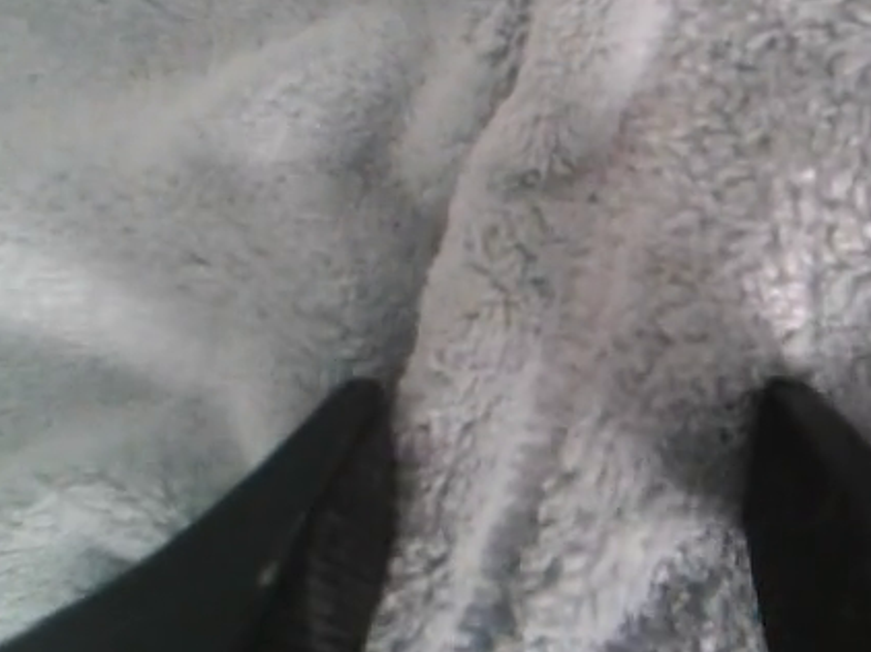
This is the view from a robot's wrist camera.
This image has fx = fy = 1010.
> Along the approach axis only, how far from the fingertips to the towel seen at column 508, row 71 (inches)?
roughly 1.1 inches
